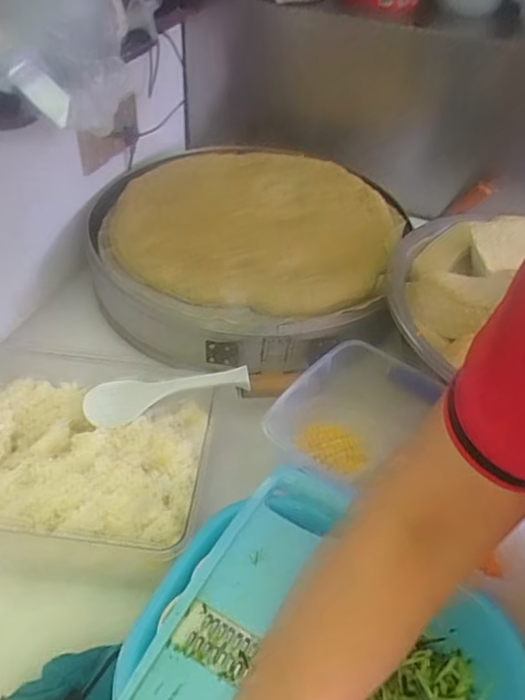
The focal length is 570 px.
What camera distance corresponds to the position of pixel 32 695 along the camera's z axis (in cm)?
49.4

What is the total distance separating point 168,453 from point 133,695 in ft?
0.810

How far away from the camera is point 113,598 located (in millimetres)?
588

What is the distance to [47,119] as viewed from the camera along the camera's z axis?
648 mm

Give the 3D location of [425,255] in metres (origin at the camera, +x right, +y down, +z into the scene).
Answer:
(0.241, -0.140, 0.838)

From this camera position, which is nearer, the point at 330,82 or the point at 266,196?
the point at 266,196

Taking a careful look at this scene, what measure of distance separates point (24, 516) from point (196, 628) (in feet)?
0.745

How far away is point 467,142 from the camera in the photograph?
3.612 ft

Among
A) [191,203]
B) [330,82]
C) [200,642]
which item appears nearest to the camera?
[200,642]

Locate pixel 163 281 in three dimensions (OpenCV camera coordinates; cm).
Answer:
(-13.7, -9.5, 78.1)

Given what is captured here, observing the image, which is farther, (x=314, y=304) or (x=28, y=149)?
(x=314, y=304)

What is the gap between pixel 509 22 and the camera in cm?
98.0

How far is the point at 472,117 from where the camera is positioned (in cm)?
107.4

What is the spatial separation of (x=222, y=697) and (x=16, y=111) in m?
0.600

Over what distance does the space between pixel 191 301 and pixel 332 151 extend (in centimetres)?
76.9

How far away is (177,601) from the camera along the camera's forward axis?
47.8 centimetres

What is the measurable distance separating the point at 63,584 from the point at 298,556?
25.7cm

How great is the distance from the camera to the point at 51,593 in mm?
583

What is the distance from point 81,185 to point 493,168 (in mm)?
772

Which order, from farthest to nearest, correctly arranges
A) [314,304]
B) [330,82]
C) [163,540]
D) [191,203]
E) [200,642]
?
[330,82], [191,203], [314,304], [163,540], [200,642]

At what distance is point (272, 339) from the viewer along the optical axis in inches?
29.54

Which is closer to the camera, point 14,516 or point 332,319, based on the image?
point 14,516

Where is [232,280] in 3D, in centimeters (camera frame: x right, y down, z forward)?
(-4.3, -9.8, 79.7)
